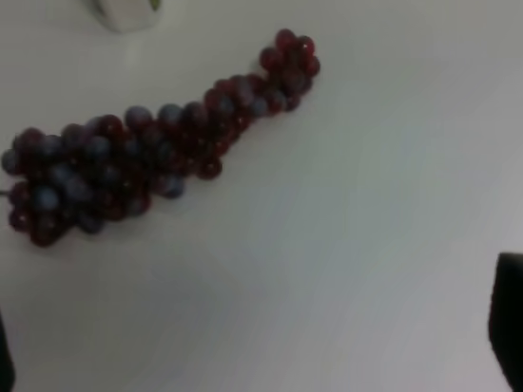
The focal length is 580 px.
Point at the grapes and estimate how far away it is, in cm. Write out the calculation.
Pixel: (144, 155)
Opposite edges: (11, 201), (312, 83)
Size in the image = √((312 − 11)² + (201 − 83)²) = 323 px
Real size ≈ 23.9 cm
Depth = focal length × real size ÷ size in the image = 580 × 23.9 ÷ 323 = 42.9 cm
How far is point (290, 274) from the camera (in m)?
0.406
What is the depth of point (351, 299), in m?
0.399
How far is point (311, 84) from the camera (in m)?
0.484
